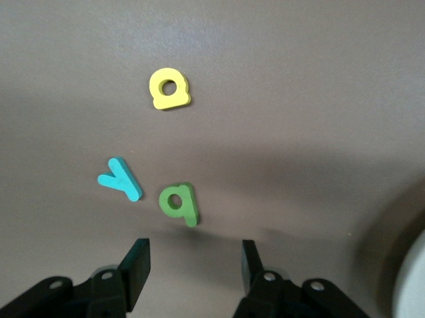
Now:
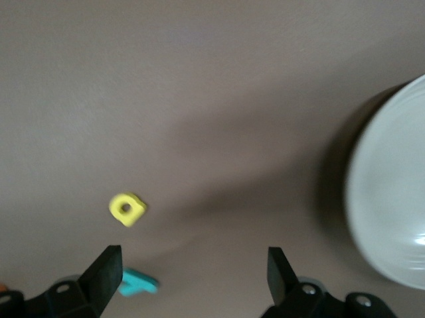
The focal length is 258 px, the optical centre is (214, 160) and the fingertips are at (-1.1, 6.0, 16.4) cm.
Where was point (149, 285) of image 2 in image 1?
[133, 189]
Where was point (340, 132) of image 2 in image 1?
out of view
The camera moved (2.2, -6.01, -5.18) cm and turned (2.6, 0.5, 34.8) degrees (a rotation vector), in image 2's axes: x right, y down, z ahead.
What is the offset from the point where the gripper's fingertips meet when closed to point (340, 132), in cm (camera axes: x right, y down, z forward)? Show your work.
In image 1: out of view, so can't triangulate
Depth by eye ≈ 22.4 cm
Right of the camera ≈ 11.1 cm
Down from the camera ≈ -2.4 cm
Offset = (right, down, depth) - fingertips = (11.1, -2.4, 22.4) - (-1.1, 6.0, 16.4) = (12.2, -8.4, 6.0) cm
Between the fingers? no
